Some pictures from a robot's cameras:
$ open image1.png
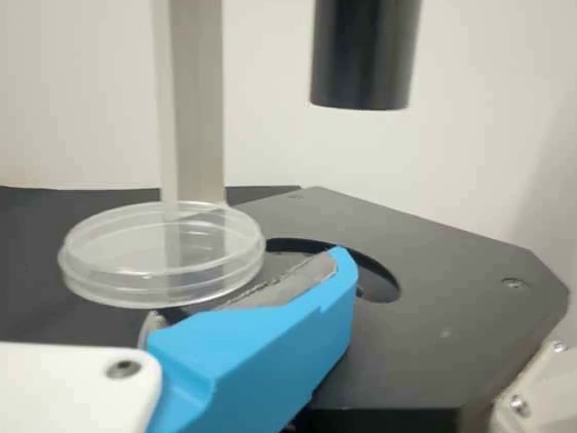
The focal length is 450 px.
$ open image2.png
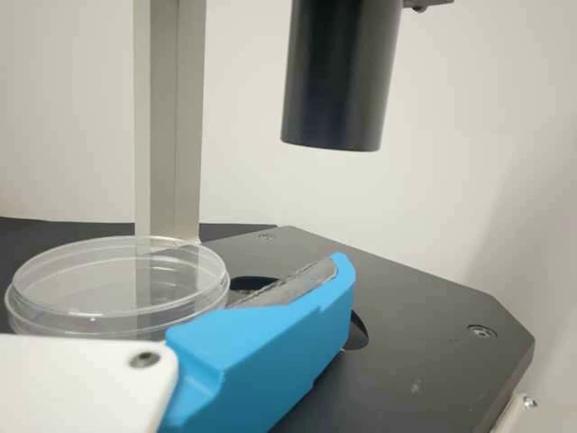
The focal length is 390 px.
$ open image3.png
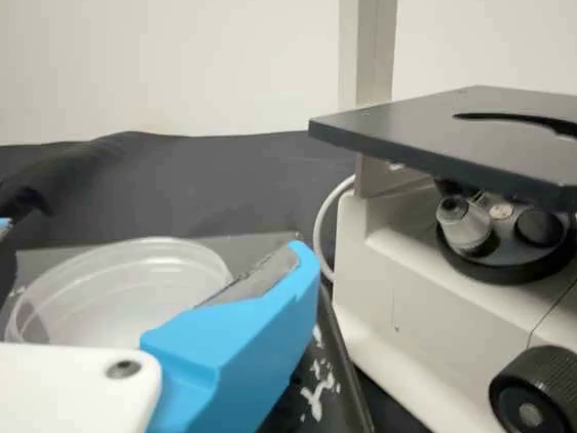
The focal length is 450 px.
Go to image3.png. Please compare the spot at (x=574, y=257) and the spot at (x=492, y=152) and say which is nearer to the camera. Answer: The spot at (x=492, y=152)
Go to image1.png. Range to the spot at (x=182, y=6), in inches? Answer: 10.6 inches
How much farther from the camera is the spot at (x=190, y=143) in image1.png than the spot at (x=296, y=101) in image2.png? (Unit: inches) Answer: 4.9 inches
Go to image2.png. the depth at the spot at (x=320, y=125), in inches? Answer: 6.3 inches
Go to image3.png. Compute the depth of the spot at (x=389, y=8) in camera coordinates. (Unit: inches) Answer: 12.4 inches
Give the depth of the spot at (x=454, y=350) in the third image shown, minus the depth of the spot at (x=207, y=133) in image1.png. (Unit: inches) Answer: -1.8 inches
